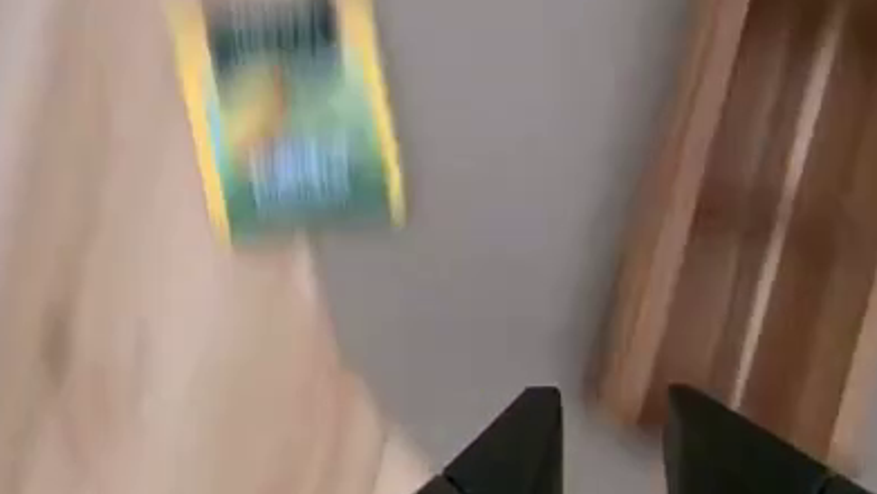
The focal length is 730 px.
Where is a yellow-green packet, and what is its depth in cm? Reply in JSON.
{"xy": [277, 41], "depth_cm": 23.8}
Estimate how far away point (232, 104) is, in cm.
23.7
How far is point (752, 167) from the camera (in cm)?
26.2
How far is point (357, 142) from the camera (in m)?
0.24
